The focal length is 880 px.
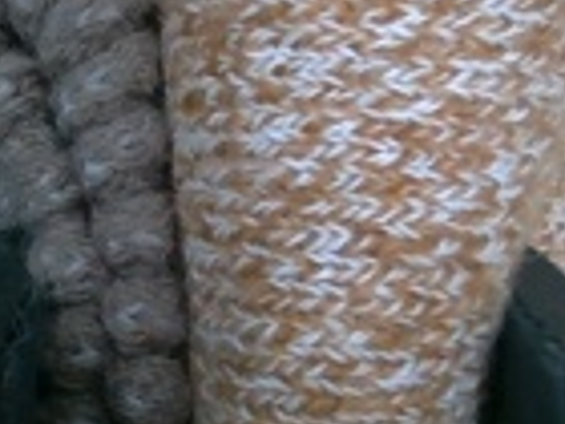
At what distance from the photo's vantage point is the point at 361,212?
8.1cm

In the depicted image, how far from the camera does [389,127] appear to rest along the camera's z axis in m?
0.08

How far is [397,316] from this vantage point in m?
0.08

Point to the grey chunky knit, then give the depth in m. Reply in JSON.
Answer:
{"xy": [42, 216], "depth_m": 0.092}

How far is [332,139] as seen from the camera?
81mm

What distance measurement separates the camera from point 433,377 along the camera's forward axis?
8.3cm

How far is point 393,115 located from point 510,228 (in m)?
0.02

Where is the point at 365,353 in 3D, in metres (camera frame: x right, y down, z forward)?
(0.007, 0.013, 0.081)

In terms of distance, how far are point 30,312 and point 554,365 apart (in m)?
0.05

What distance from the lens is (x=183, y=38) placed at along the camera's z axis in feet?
0.28

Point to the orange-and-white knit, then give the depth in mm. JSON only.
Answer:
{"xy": [385, 155], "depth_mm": 82}

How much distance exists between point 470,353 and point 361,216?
0.02 meters

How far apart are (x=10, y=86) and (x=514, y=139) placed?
0.180ft

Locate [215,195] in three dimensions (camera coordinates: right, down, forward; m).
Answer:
(-0.007, -0.002, 0.085)

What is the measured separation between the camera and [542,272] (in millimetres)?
95

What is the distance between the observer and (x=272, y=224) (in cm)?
8.2
